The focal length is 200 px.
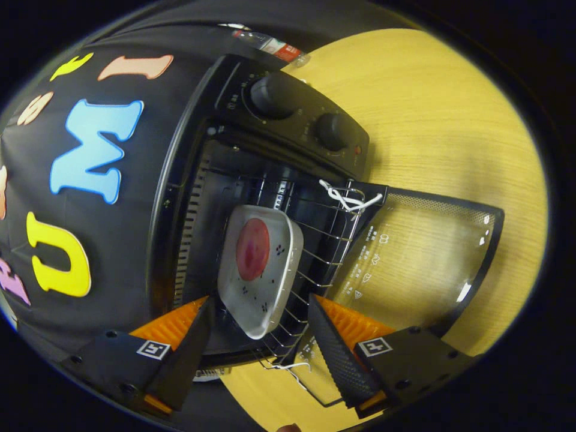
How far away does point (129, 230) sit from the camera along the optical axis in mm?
441

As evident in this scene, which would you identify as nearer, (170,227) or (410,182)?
(170,227)

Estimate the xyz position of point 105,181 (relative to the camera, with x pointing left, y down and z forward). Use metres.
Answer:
(0.520, -0.126, 0.379)

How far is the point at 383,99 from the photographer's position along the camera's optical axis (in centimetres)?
19.2

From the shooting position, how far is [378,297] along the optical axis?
0.167 meters

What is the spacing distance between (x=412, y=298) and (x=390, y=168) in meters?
0.151

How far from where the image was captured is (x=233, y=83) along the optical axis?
9.0cm

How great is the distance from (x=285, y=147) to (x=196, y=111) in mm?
66

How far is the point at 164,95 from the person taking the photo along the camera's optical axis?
418 millimetres

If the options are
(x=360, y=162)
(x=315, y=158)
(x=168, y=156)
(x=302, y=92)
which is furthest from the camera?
(x=360, y=162)

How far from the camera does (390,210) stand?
0.177 metres

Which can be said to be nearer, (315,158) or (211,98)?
(211,98)

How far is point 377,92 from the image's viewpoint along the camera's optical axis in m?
0.199

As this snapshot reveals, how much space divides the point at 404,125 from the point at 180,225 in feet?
0.800

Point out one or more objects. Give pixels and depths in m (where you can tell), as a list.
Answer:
- oven (234, 180)
- rack (315, 252)
- red slice (253, 249)
- desk (444, 120)
- door (414, 257): 0.150 m

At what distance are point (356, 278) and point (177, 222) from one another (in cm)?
17.9

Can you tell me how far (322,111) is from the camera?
0.444ft

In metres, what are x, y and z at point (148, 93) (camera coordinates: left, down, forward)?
(0.424, -0.467, 0.385)
